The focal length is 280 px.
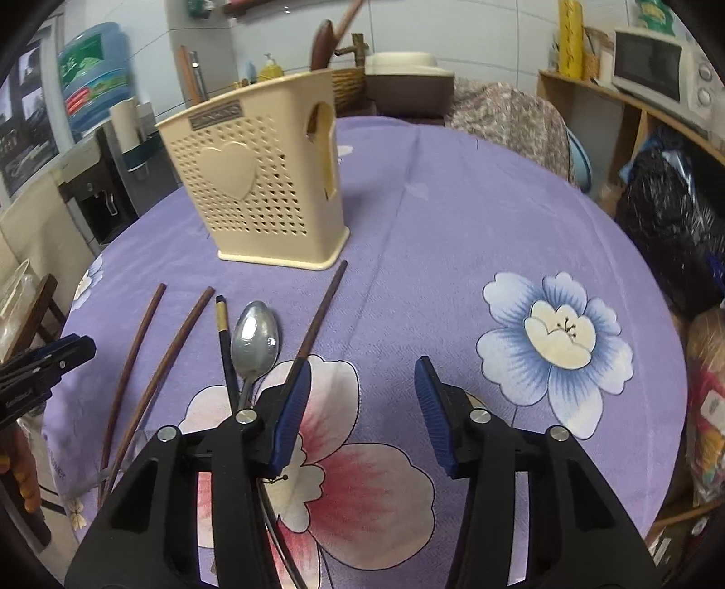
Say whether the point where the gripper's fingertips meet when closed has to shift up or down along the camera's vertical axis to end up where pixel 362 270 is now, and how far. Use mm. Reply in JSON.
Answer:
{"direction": "up", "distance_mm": 54}

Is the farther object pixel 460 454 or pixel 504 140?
pixel 504 140

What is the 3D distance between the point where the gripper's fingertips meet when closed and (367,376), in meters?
0.040

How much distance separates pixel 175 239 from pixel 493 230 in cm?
38.1

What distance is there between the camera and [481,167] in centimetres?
35.0

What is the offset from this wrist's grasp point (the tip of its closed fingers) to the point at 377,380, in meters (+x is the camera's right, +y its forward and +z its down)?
(0.008, 0.035, 0.017)

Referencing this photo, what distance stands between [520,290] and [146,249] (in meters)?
0.445

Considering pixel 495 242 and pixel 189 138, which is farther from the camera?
pixel 495 242

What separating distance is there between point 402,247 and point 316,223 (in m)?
0.081

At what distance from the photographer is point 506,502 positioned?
4.3cm

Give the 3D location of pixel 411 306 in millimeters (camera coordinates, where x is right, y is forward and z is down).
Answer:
(35, 200, 10)

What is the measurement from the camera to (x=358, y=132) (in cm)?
48.9

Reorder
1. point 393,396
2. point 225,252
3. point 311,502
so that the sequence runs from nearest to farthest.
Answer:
point 311,502 → point 393,396 → point 225,252

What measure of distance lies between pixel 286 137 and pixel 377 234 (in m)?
0.135

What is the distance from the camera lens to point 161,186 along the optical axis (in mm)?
767

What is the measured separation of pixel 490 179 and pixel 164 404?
0.429 m

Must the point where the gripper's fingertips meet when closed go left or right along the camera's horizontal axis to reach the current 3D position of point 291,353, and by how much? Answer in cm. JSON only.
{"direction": "left", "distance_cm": 4.9}

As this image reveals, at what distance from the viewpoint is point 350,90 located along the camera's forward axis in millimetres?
651

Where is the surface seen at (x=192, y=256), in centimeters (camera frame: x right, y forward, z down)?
(-19.4, 27.3, -4.1)

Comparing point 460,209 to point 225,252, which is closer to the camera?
point 225,252

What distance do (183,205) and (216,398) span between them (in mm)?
354

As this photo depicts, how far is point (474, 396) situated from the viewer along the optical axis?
0.149m

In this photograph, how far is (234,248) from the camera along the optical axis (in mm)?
250

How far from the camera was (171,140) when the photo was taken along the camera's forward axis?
0.526 ft

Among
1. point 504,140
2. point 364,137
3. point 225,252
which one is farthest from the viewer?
point 504,140

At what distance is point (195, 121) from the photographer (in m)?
0.145

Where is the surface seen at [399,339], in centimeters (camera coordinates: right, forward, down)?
(2.4, 18.2, 3.1)
